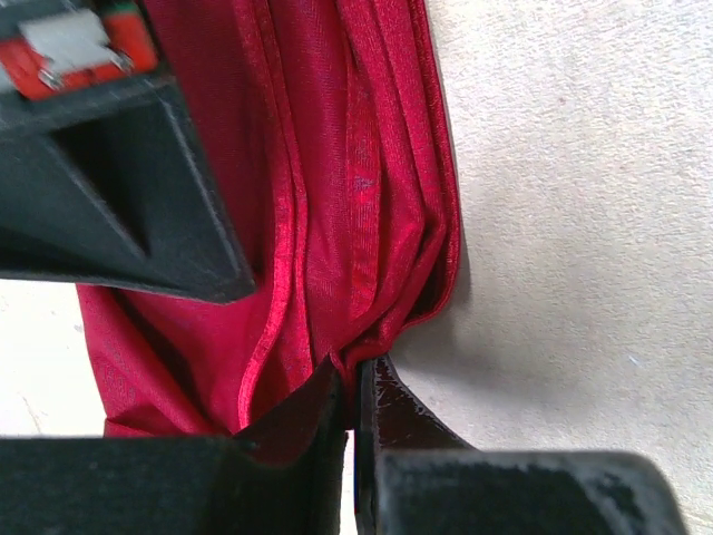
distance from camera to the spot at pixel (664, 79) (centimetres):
9.2
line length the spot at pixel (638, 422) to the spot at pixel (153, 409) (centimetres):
16.2
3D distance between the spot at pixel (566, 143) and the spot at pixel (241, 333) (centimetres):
11.7
